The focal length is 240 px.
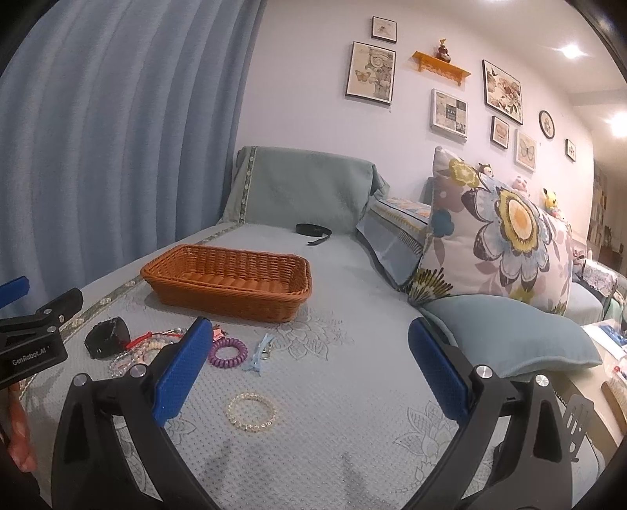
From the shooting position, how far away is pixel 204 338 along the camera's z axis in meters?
0.096

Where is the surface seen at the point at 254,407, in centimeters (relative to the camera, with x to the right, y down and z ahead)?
(-6.2, 16.0, 21.0)

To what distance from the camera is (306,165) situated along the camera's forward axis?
1280 millimetres

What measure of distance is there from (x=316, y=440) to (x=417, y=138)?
1.648 metres

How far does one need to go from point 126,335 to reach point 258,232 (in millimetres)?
836

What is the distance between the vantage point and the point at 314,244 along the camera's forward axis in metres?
0.932

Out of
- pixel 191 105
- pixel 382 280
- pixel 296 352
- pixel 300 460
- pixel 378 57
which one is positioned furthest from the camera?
pixel 378 57

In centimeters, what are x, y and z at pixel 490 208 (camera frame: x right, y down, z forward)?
(40.0, -10.3, 43.0)

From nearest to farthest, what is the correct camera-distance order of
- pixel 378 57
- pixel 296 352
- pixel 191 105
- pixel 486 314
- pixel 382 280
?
pixel 296 352 < pixel 486 314 < pixel 382 280 < pixel 191 105 < pixel 378 57

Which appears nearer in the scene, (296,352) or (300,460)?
(300,460)

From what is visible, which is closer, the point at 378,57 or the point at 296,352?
the point at 296,352

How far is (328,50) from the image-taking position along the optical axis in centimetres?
118.6

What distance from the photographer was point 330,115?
132.8 cm

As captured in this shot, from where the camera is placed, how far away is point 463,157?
4.497 ft

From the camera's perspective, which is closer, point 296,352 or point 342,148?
point 296,352

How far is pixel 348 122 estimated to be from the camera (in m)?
1.339

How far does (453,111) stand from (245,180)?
148.6 centimetres

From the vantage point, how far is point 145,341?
9.93 inches

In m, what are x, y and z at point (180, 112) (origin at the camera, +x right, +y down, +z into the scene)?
(-0.502, -0.537, 0.696)

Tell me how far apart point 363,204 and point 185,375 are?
4.242 ft

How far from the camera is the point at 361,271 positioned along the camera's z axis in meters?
0.718

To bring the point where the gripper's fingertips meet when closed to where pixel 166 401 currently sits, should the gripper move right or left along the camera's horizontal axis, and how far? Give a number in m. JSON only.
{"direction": "left", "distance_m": 0.049}

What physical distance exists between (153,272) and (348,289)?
1.370 ft

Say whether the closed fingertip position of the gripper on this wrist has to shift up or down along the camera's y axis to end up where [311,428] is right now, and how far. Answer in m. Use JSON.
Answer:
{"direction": "down", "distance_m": 0.137}

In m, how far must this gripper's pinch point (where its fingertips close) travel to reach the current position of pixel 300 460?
0.151

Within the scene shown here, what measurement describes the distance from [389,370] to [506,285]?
0.380 metres

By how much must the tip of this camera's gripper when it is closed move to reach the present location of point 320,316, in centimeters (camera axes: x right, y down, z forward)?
(1.2, 7.3, 28.6)
